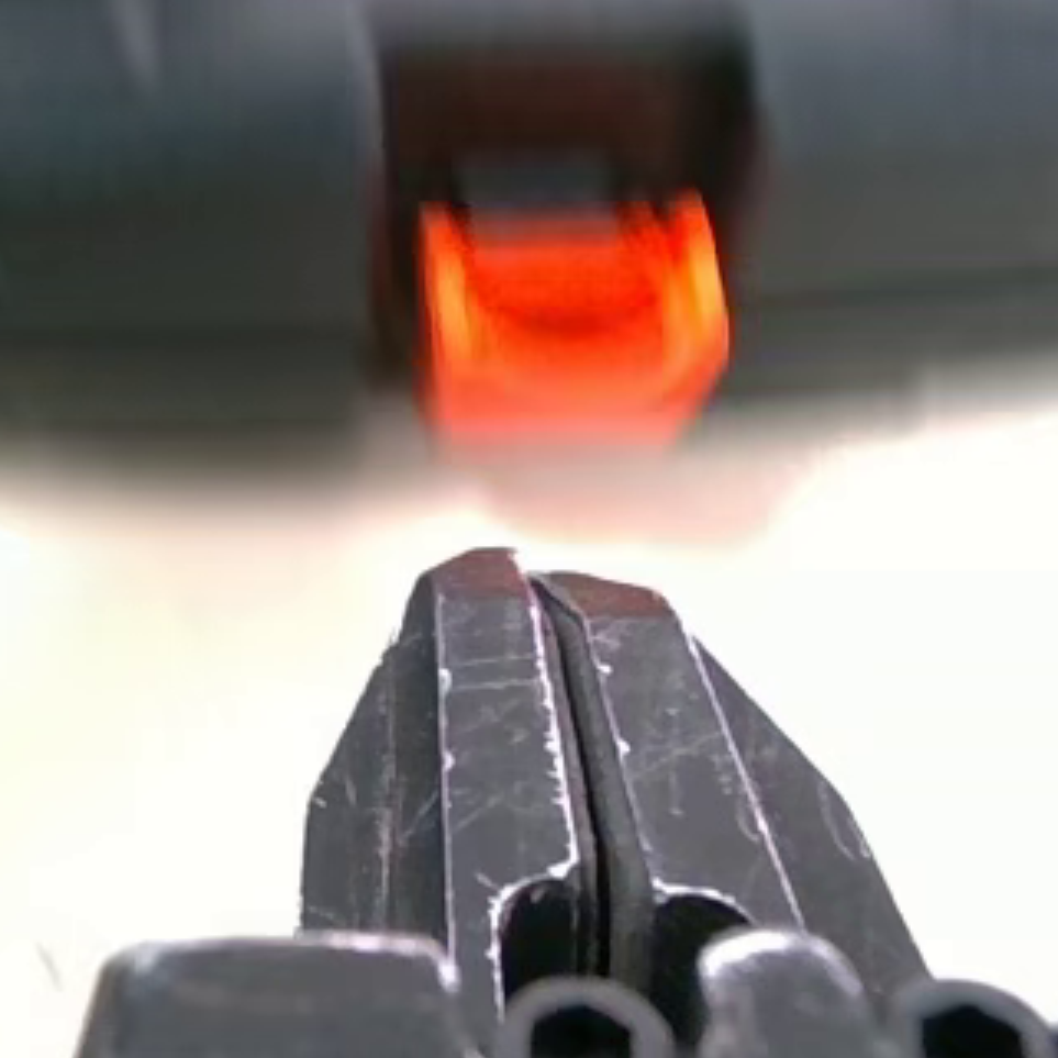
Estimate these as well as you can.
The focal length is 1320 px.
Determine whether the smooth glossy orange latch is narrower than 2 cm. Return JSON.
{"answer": false}
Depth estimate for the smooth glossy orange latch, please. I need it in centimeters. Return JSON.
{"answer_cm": 14}
